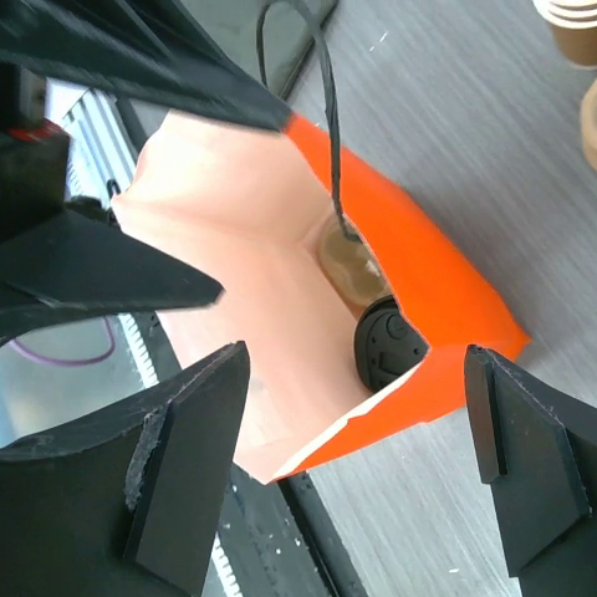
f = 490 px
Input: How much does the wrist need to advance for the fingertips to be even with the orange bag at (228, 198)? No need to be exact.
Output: about 211 mm
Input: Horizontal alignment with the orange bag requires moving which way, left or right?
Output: left
